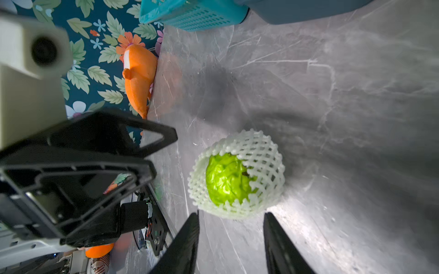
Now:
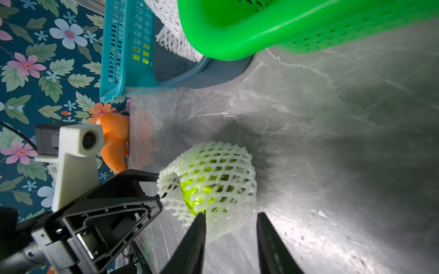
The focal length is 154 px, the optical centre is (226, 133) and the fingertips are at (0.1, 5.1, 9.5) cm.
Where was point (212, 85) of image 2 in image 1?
[298, 22]
